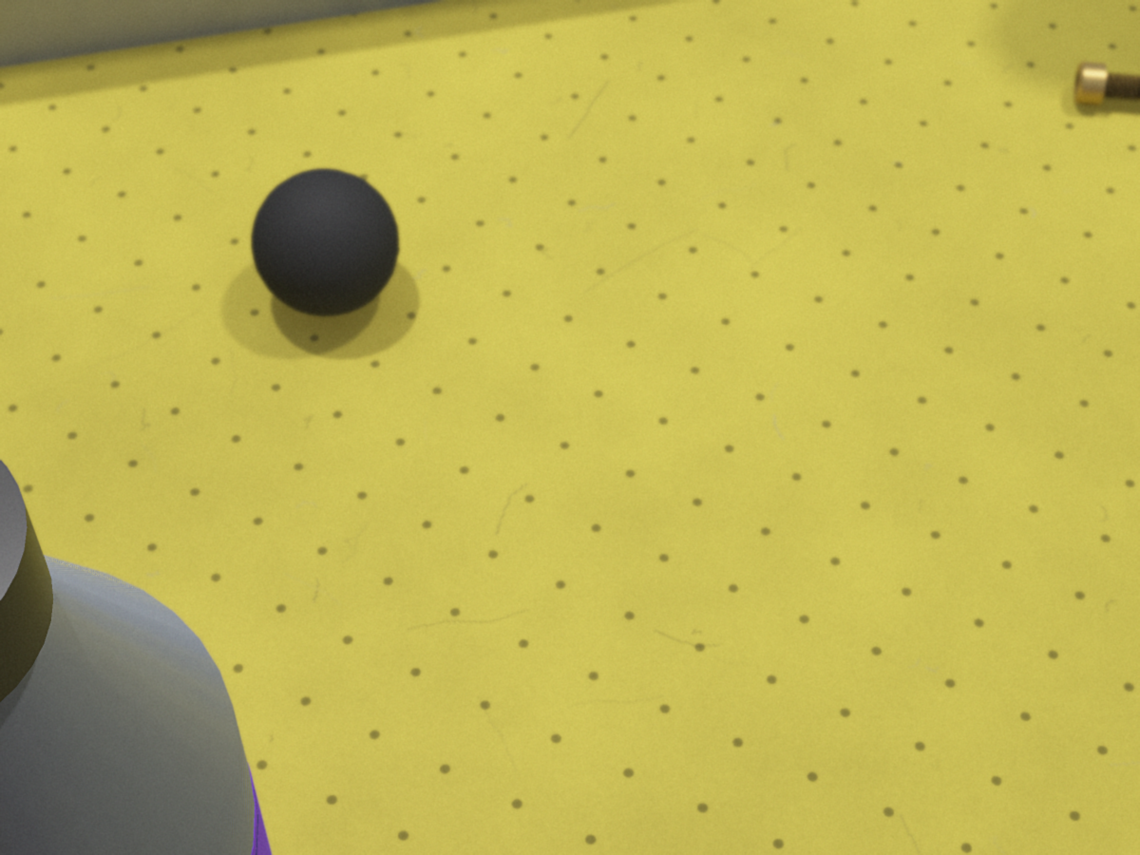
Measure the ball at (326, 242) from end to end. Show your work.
True size ≈ 2.8 cm
Opposite edges: (251, 242), (399, 242)
Apparent size = 399 − 251 = 148 px
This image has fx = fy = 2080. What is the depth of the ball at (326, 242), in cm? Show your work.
Distance from the camera = focal length × true size / apparent size = 2080 × 2.8 / 148 = 39.4 cm
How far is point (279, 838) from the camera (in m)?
0.349
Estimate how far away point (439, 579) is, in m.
0.380
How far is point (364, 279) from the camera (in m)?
0.400
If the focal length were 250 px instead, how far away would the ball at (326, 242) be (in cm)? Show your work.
Distance from the camera = focal length × true size / apparent size = 250 × 2.8 / 148 = 4.7 cm
